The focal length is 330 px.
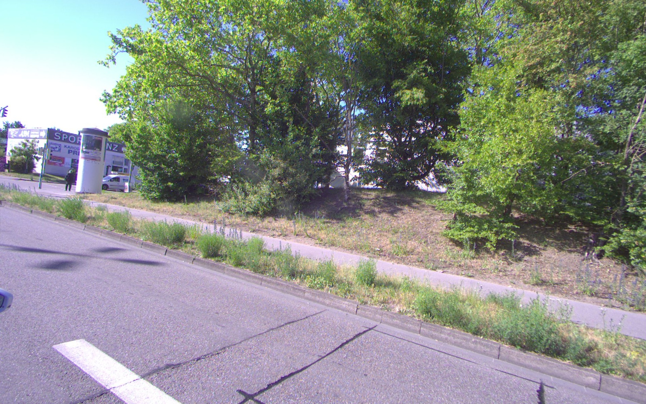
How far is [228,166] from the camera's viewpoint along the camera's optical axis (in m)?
15.5

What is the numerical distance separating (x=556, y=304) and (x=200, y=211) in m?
13.3

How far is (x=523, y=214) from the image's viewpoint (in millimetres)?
11488

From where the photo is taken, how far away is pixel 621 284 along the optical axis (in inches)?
271

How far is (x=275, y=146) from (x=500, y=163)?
9014 millimetres

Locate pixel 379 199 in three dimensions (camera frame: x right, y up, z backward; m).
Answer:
(2.37, 0.50, -14.46)

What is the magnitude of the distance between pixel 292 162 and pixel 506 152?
859 cm

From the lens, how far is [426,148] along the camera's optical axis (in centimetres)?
1513

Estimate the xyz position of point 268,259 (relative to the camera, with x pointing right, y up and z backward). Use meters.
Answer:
(-1.25, -1.04, -7.43)

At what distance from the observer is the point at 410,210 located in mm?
12935

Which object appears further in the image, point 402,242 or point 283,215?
point 283,215

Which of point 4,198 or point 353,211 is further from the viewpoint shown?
point 4,198

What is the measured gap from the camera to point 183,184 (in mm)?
17170

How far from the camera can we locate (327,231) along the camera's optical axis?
11.8 m

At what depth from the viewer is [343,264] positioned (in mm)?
8216

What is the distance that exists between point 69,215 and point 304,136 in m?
9.72

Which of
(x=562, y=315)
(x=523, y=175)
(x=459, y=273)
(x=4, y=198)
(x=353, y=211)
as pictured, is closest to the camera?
(x=562, y=315)

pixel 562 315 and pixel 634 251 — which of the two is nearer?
pixel 562 315

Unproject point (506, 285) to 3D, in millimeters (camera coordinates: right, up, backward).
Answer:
(4304, -1690, -7840)

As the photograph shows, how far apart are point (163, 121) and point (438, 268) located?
14.6 metres

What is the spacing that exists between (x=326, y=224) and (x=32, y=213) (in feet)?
35.0

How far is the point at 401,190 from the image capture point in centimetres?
1521

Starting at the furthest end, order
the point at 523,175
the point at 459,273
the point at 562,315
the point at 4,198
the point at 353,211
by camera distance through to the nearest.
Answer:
1. the point at 4,198
2. the point at 353,211
3. the point at 523,175
4. the point at 459,273
5. the point at 562,315
